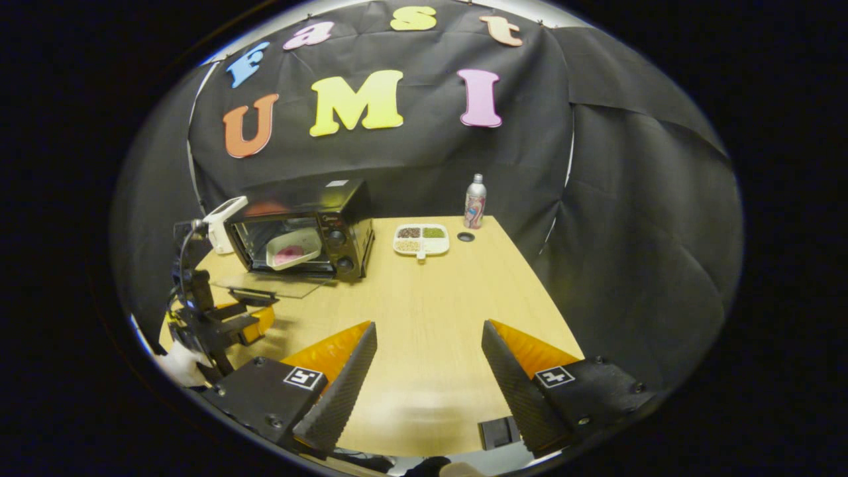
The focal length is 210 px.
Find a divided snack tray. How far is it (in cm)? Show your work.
Location: (413, 244)
Edges: (393, 241), (448, 241)
Size in the image = 448 - 393 = 55 px
Actual size ≈ 15.7 cm
Depth = focal length · actual size / size in the image = 210 · 15.7 / 55 = 59.9 cm
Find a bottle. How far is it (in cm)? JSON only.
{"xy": [475, 194], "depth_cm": 62.1}
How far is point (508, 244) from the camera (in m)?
0.608
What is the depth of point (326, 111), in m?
0.570
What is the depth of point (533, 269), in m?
1.035
